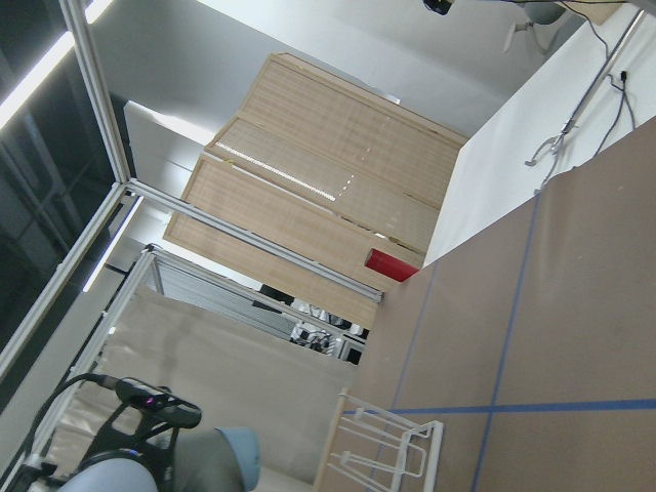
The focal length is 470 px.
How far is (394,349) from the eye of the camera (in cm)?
125.0

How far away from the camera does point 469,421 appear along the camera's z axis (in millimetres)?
756

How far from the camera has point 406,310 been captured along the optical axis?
4.253 ft

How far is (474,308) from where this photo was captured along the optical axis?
35.95 inches

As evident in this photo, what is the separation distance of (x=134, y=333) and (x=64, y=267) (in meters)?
0.67

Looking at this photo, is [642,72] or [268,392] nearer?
[642,72]

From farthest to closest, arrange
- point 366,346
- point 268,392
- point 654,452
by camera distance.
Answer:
1. point 268,392
2. point 366,346
3. point 654,452

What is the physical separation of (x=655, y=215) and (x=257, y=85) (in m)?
2.10

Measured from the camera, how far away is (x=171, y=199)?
4.905ft

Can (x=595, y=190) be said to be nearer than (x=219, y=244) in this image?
Yes

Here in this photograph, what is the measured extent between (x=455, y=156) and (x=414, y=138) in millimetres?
238

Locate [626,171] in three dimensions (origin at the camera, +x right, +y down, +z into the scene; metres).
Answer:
(0.412, -0.100, 0.652)

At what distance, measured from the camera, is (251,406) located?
1.91 metres

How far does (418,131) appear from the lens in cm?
250.8

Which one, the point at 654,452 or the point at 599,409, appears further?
the point at 599,409

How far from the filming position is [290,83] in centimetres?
243.0

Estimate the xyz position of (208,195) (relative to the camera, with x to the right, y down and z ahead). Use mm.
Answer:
(-501, -205, 1981)

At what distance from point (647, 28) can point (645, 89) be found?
0.18 meters

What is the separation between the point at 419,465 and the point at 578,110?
816mm

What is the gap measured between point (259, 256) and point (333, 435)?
1.28 m

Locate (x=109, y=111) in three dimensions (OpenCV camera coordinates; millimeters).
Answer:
(-545, -331, 1175)

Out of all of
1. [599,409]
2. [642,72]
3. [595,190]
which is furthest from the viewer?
[642,72]

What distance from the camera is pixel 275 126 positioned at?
2296 mm
